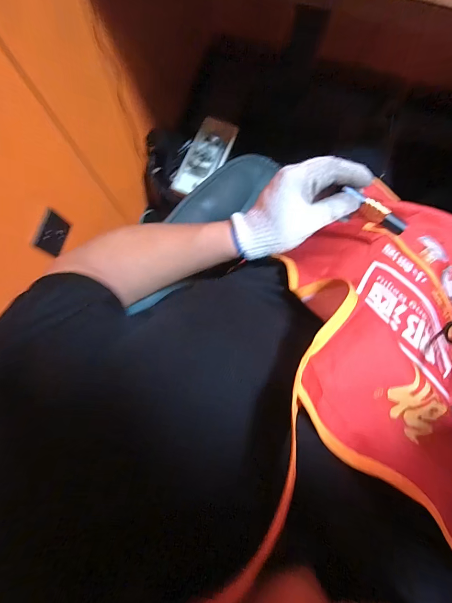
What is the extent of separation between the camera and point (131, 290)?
35.7cm

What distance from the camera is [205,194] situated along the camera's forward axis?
0.488m

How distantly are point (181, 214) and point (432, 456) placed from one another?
424mm

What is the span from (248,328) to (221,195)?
0.998 feet

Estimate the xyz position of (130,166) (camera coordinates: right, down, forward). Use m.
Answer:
(-0.250, -0.355, 0.772)

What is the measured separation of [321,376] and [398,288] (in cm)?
20.3

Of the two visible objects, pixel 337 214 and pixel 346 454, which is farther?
pixel 337 214

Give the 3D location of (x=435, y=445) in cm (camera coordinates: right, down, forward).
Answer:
(17.8, 12.2, 25.1)

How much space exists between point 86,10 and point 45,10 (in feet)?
0.294

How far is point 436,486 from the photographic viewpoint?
0.748 ft

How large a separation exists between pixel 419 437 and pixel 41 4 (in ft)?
2.405

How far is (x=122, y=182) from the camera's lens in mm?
764

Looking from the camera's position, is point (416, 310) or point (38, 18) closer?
point (416, 310)

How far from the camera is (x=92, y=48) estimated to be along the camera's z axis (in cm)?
54.1

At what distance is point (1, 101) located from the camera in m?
0.419

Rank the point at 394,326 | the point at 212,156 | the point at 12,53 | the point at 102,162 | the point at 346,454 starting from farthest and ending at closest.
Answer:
1. the point at 212,156
2. the point at 102,162
3. the point at 12,53
4. the point at 394,326
5. the point at 346,454

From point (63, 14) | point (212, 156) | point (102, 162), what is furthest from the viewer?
point (212, 156)

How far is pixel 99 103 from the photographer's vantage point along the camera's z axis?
59.8 centimetres

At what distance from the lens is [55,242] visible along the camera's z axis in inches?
23.81

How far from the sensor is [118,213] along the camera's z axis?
0.798 meters

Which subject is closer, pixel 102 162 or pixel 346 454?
pixel 346 454

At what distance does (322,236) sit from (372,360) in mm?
188

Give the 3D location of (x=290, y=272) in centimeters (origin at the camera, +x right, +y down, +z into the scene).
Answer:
(6.7, -3.0, 30.7)
